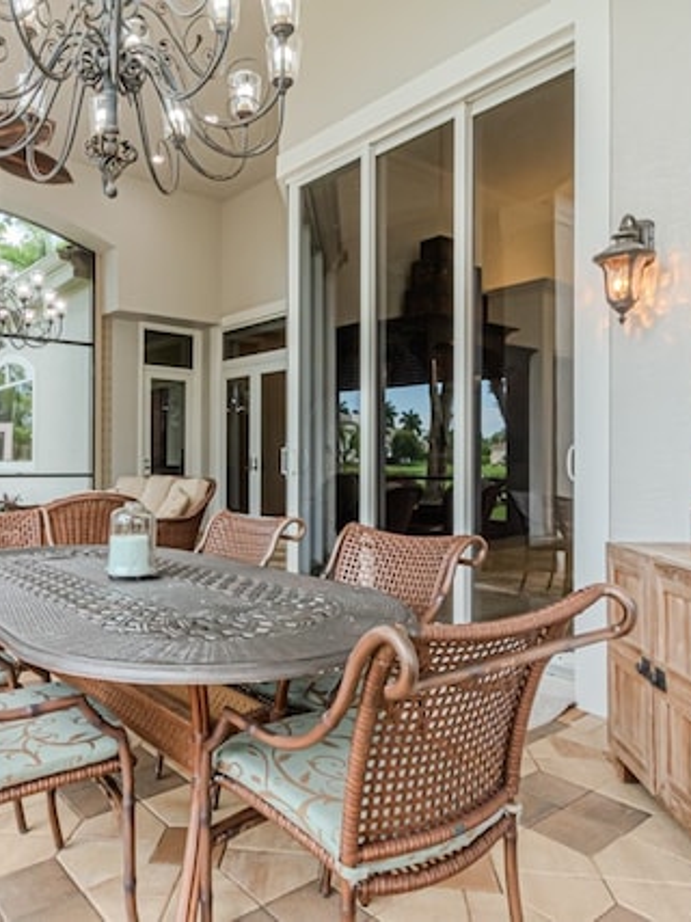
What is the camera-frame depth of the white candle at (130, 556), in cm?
204.9
